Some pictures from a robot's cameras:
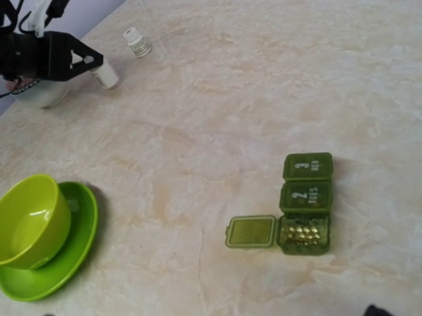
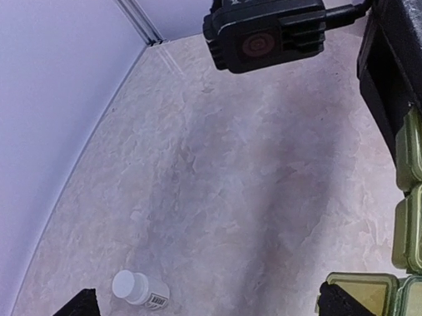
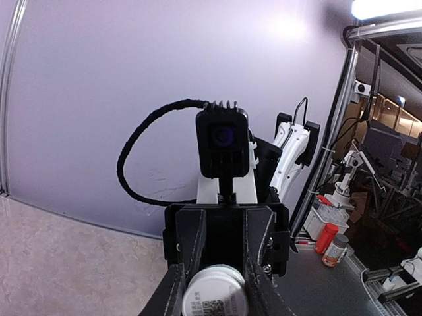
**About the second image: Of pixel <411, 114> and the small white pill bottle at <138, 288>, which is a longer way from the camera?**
The small white pill bottle at <138, 288>.

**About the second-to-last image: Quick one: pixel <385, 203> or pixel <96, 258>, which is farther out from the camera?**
Pixel <96, 258>.

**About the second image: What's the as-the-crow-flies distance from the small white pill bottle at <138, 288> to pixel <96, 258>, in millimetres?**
About 145 millimeters.

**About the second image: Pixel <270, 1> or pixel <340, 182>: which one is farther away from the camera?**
Pixel <340, 182>.

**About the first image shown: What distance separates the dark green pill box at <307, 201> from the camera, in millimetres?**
About 256 millimeters.

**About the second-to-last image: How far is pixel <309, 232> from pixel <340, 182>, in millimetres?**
About 60 millimeters.

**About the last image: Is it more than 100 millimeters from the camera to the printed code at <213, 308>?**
No.

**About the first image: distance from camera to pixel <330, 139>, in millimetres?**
About 317 millimeters.

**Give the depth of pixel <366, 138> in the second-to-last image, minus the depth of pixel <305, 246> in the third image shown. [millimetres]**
-469 millimeters.

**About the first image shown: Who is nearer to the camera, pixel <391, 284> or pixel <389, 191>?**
Pixel <391, 284>.

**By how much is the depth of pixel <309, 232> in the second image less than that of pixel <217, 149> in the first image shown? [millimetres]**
100 millimeters.

